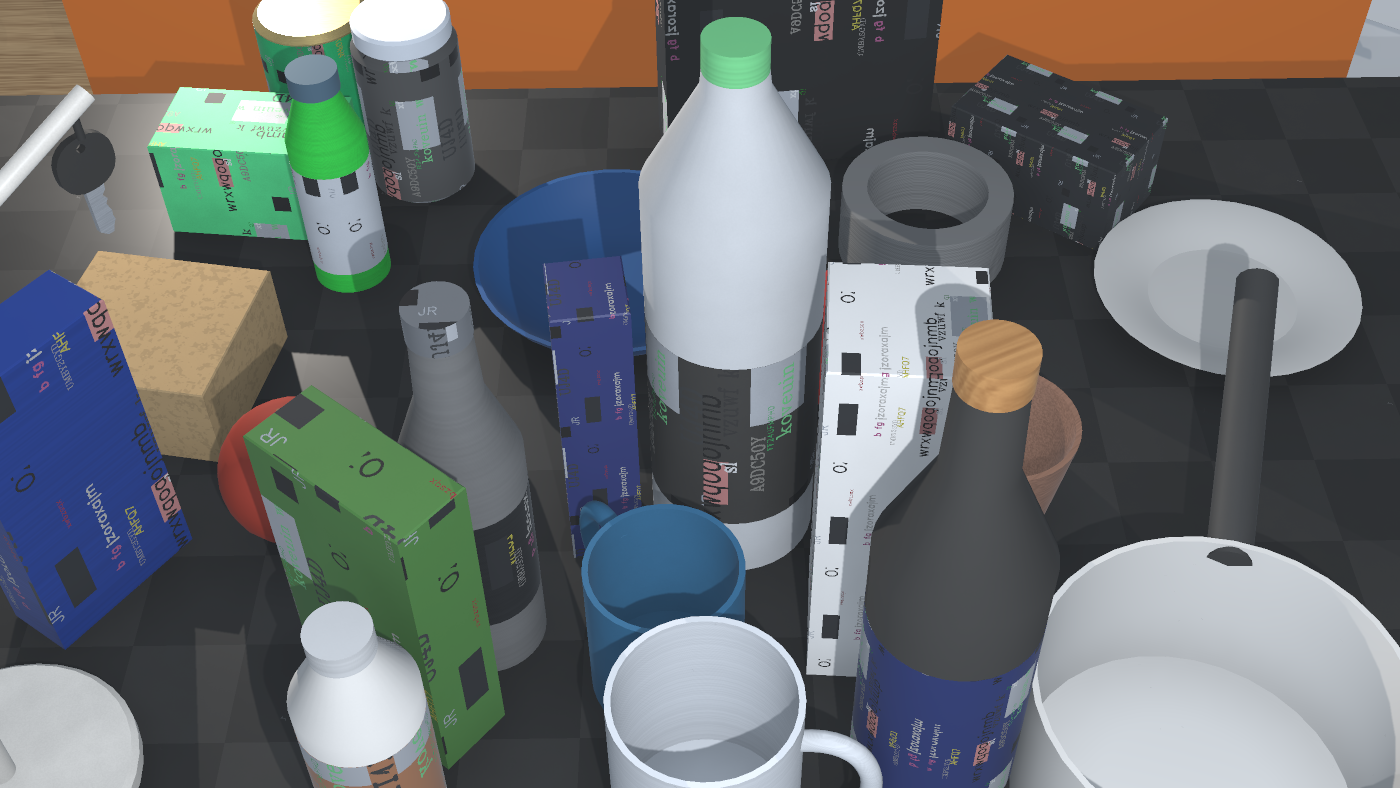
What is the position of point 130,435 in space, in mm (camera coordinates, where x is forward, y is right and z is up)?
(834, -287, -21)

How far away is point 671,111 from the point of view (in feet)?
3.565

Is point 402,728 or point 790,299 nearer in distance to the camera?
point 402,728

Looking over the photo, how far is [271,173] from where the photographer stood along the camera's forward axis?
3.423 ft

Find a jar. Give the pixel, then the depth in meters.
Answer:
(412, 98), 1.039 meters

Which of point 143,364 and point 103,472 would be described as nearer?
point 103,472

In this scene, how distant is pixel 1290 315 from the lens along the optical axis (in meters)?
1.019

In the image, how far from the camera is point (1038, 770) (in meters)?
0.734

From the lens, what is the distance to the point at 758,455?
0.827 m

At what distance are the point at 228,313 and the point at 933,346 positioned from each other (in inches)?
17.81

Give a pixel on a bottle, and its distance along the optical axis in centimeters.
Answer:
(360, 706), 69.6 centimeters

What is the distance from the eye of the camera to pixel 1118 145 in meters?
1.040

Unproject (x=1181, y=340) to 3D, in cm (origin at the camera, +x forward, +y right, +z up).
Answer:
(99.9, 29.1, 3.2)

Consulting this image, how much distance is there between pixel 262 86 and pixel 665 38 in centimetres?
56.0

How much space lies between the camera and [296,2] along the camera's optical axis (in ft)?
3.537

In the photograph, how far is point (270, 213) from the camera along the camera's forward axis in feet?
3.504

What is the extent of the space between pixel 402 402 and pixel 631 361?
235 millimetres

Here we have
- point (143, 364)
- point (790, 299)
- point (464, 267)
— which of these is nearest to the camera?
point (790, 299)

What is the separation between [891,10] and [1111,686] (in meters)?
0.457
